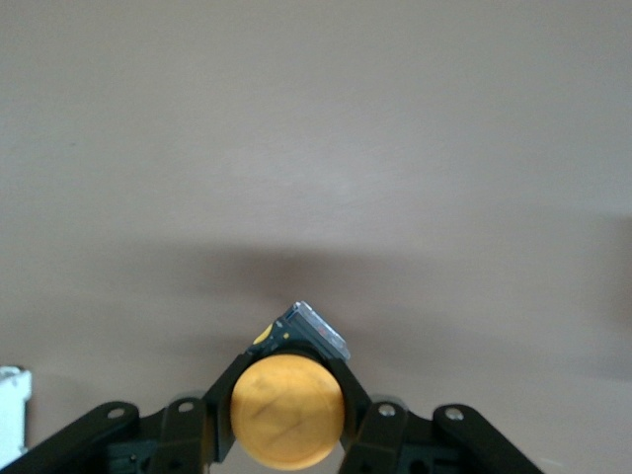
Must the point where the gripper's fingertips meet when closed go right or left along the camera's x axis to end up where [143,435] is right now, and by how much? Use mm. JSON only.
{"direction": "left", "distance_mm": 38}

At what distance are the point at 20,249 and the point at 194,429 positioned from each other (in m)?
0.212

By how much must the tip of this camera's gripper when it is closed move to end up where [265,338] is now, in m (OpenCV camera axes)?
(-0.012, -0.018, -0.002)

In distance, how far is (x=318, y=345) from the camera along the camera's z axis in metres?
0.168

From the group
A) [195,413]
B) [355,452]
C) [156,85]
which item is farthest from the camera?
[156,85]

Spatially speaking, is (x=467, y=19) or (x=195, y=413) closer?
(x=195, y=413)

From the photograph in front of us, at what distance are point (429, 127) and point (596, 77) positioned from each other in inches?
4.58

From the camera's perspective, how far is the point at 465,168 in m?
0.248

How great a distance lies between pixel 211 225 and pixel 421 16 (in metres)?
0.190

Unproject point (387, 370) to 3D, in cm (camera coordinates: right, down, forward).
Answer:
(4.6, 8.8, 25.3)

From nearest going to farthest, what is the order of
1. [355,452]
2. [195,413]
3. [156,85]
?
[355,452] < [195,413] < [156,85]

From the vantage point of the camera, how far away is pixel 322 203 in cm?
24.6

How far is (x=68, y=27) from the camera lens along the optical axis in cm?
23.6

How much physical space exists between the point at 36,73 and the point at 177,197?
0.380 ft

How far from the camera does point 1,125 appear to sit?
237 millimetres

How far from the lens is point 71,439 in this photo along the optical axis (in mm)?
100

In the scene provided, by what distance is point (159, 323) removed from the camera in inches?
9.70

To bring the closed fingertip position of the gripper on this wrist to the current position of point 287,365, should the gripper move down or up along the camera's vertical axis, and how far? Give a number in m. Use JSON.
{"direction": "up", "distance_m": 0.018}

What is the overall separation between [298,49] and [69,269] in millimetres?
203

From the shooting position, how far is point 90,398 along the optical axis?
0.811ft

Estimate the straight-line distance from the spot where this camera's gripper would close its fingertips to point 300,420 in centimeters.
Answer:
4.3

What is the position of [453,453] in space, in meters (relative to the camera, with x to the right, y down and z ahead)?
(0.036, 0.058, 0.101)

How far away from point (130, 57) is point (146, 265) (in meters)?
0.131

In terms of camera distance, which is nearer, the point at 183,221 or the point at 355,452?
the point at 355,452

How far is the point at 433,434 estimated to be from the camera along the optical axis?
0.110 meters

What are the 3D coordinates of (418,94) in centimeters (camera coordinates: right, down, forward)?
(6.4, -9.3, 24.5)

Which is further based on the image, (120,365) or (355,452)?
(120,365)
